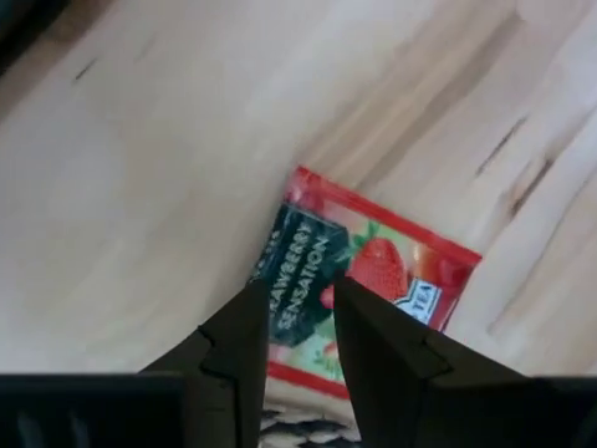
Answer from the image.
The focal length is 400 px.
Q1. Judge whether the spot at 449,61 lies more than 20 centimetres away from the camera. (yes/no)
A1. no

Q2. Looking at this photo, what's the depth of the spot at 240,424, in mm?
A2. 60 millimetres

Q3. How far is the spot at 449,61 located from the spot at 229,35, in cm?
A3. 7.3 centimetres

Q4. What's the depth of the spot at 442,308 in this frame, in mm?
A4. 145 millimetres

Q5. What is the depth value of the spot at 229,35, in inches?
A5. 4.5 inches

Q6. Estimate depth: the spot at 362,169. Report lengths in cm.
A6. 13.2 centimetres

